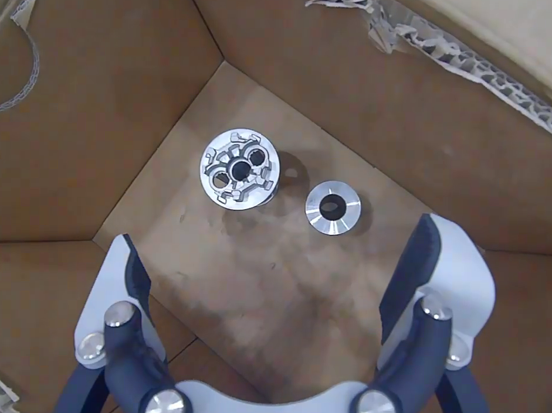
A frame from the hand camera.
In a left-to-right scan of the image, is the box at (166, 24) met before or after the midpoint?
before
Would the box at (166, 24) be left of centre in a horizontally flipped copy of this image?
no
